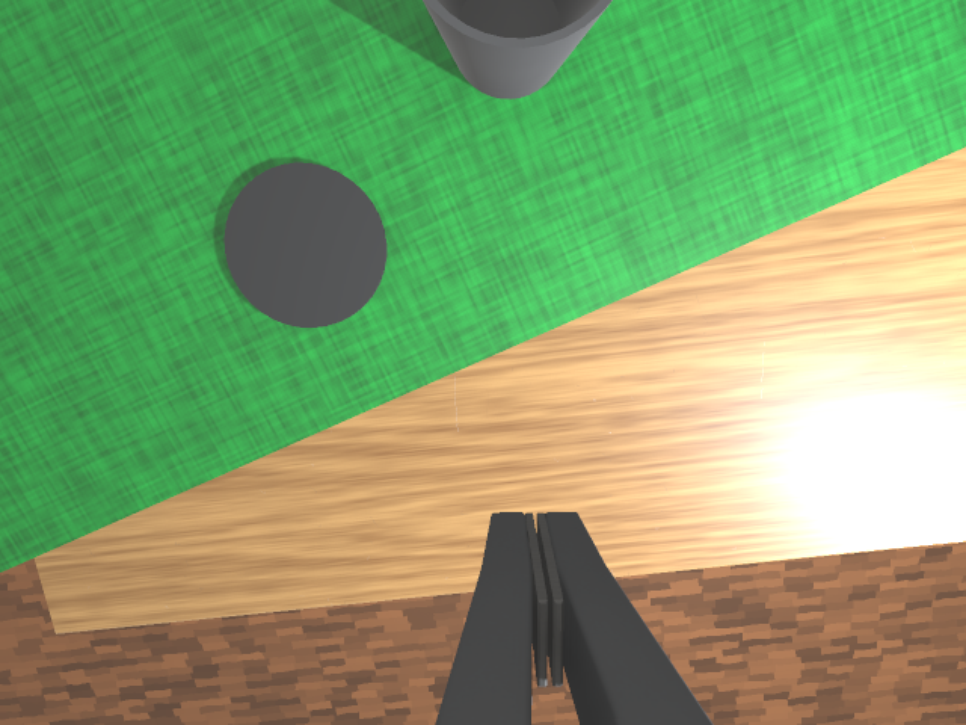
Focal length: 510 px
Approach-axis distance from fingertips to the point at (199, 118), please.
The gripper's remaining advance to be level with the point at (199, 118) is 15.9 cm.

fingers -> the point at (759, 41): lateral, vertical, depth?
In the tool frame, the point at (759, 41) is offset from the fingertips by 12.3 cm to the right, 18.1 cm up and 16.2 cm forward.

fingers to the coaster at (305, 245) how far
Distance from the fingertips to the coaster: 20.7 cm.

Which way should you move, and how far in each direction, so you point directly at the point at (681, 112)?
The gripper is lined up with the point at (681, 112) once it moves 8.6 cm to the right and 14.8 cm up.

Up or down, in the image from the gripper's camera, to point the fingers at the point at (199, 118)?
Aiming the end effector at the point at (199, 118) requires, in the camera image, a move up.

